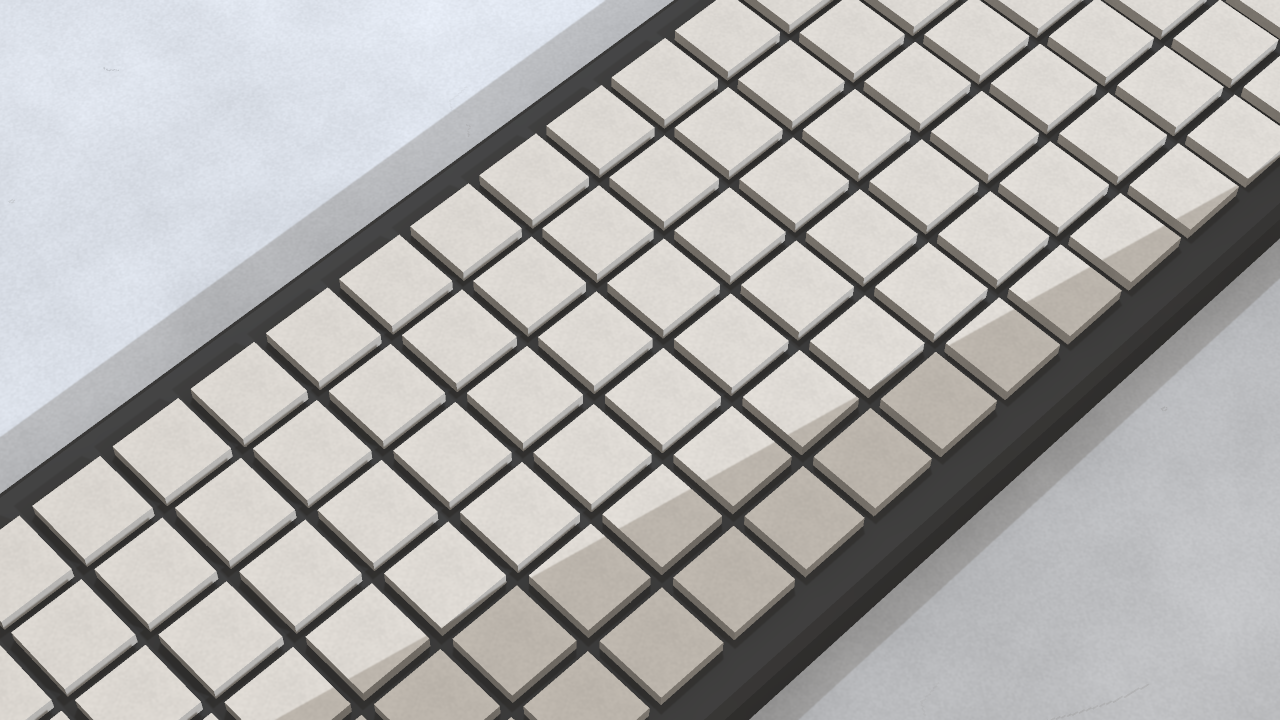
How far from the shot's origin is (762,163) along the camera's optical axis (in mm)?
527

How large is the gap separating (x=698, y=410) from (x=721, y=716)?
6.4cm

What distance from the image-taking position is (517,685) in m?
0.459

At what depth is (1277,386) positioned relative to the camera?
0.518 m

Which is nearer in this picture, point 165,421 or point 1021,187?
point 165,421

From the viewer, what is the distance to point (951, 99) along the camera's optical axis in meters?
0.538

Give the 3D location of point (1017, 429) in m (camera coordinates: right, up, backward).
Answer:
(0.073, -0.014, -0.495)

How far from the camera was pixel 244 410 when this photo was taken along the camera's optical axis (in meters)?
0.492

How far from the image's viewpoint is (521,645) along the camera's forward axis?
1.521 ft

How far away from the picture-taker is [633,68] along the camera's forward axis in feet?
1.775

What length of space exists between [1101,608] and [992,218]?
3.32 inches

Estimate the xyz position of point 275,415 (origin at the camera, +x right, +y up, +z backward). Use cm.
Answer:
(-7.0, -1.1, -49.1)

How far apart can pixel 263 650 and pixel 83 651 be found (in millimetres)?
33

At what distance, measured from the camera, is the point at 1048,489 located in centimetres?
50.4

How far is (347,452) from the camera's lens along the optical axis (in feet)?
1.596

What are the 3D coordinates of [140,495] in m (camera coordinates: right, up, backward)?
(-0.095, -0.026, -0.484)

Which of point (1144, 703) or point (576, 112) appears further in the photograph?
point (576, 112)

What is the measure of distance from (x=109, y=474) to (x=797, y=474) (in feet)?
0.430

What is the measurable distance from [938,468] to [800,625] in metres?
0.044

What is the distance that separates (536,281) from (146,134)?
0.333ft

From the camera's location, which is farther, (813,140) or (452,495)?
(813,140)
